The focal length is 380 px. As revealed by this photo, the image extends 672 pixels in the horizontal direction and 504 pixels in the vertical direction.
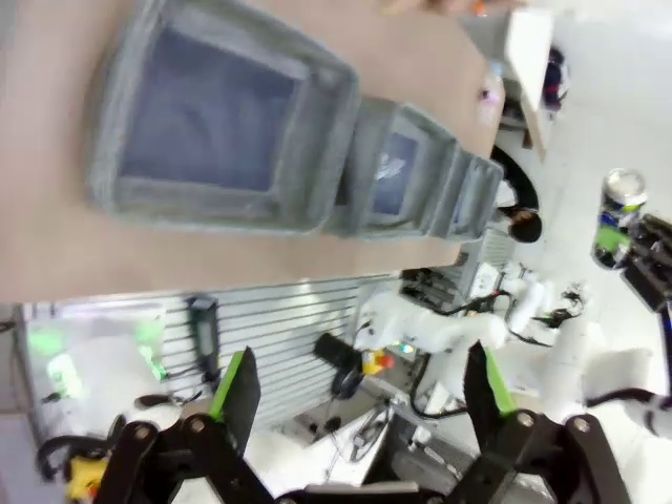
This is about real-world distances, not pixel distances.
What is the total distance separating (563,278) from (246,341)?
330.1 cm

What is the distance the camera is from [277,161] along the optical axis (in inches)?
19.01

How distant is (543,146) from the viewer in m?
2.597

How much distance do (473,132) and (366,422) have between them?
0.967m

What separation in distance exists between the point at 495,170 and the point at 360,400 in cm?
88.0

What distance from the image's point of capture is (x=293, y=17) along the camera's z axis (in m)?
0.416

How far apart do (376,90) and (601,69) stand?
282.8 cm

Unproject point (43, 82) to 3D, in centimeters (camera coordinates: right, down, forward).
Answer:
(-26.2, -15.5, 23.5)

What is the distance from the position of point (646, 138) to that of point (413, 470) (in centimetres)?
378.2

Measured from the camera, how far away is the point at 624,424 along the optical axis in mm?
2589

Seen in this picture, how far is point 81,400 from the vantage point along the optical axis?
408 millimetres

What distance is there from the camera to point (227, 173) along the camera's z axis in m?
0.434

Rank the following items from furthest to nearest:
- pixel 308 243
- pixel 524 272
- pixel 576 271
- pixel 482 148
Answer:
pixel 576 271 → pixel 524 272 → pixel 482 148 → pixel 308 243

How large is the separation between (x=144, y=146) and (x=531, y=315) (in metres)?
2.029

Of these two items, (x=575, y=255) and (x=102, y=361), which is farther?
(x=575, y=255)

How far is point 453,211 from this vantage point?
0.828 m

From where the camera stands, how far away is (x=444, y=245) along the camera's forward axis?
3.510 feet

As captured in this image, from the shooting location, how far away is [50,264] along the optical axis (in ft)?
0.988

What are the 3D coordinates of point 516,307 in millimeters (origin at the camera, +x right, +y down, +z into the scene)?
(965, 269, 1926)

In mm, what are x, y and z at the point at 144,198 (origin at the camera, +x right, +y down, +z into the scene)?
(-204, -61, 357)

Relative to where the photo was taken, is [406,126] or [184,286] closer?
[184,286]

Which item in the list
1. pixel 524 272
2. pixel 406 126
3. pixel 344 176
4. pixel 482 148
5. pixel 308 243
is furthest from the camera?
pixel 524 272

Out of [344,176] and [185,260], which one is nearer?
[185,260]
